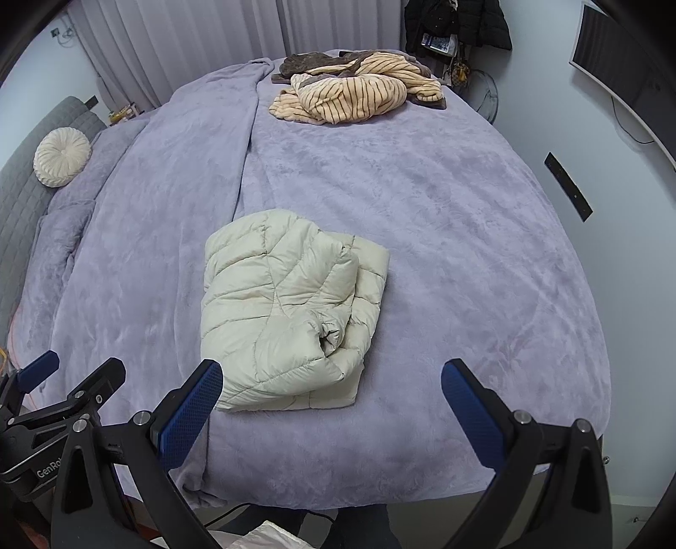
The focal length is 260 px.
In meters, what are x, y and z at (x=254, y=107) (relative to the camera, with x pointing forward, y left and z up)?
(0.685, 0.252, 0.602)

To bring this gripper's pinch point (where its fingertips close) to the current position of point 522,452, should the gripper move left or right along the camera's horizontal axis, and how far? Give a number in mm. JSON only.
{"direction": "right", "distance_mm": 56}

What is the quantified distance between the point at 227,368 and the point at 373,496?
0.916 ft

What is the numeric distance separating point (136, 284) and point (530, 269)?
31.25 inches

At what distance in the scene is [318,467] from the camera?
298 millimetres

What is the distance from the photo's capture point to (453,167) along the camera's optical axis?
1.646 feet

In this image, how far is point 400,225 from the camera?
0.438 meters

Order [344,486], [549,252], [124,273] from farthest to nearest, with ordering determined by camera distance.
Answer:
1. [124,273]
2. [549,252]
3. [344,486]

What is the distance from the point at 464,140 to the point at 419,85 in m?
0.278

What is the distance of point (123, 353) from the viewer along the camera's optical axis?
0.385 m

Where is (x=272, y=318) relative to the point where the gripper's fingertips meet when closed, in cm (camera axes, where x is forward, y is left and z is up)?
(11.5, 5.7, 0.8)

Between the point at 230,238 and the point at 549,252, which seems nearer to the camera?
the point at 230,238

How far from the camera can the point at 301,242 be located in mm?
260

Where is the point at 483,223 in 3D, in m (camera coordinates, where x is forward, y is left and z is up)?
(0.415, -0.286, 0.121)

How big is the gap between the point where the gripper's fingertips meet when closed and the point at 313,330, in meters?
0.091

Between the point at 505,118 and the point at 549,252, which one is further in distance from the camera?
the point at 505,118

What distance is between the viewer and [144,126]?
0.945 meters

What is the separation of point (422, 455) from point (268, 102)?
1.042 m

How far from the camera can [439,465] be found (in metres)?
0.282

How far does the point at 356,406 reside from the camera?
1.078 feet

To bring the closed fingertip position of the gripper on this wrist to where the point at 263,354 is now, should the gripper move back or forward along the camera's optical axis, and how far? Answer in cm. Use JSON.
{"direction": "forward", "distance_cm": 9.2}

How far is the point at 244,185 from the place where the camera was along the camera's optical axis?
0.502m

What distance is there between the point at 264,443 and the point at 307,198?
436 millimetres

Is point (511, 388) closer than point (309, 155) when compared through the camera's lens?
Yes

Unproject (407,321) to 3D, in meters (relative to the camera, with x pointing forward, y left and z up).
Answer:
(0.375, -0.115, -0.050)

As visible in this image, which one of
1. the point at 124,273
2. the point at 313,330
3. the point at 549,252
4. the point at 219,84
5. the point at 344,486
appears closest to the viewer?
the point at 313,330

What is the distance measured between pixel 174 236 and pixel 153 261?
0.073 meters
